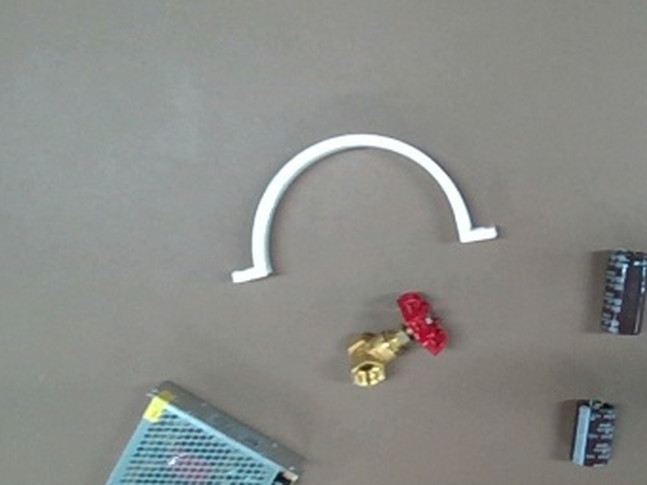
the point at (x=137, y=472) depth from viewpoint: 22.8 inches
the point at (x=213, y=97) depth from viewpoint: 22.8 inches
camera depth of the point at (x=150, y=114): 23.1 inches
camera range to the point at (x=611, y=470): 21.8 inches
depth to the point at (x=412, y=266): 22.3 inches
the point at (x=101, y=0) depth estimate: 23.1 inches
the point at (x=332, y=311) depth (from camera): 22.7 inches
